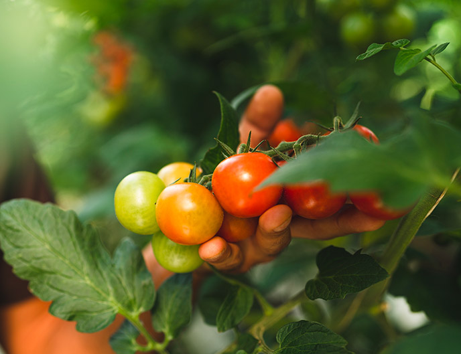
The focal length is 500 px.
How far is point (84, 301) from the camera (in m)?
0.34
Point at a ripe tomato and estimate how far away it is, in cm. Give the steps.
Location: (244, 184)
Opposite edges: (230, 156), (261, 213)
Size in pixels = √((261 − 230)² + (213 − 156)²) = 65 px
Real size ≈ 3.7 cm
Depth = focal length × real size / size in pixels = 500 × 3.7 / 65 = 28.5 cm
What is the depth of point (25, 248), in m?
0.34
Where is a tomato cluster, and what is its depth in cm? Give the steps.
Location: (223, 203)
Opposite edges: (116, 215), (406, 209)
Size in pixels = √((406 − 116)² + (215 − 209)²) = 290 px
Real size ≈ 17.0 cm
Depth = focal length × real size / size in pixels = 500 × 17.0 / 290 = 29.3 cm
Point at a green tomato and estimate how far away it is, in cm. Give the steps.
Location: (138, 201)
Opposite edges: (136, 233), (141, 170)
Size in pixels = √((141 − 136)² + (233 − 170)²) = 63 px
Real size ≈ 3.9 cm
Depth = focal length × real size / size in pixels = 500 × 3.9 / 63 = 31.0 cm
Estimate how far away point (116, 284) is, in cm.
35.5
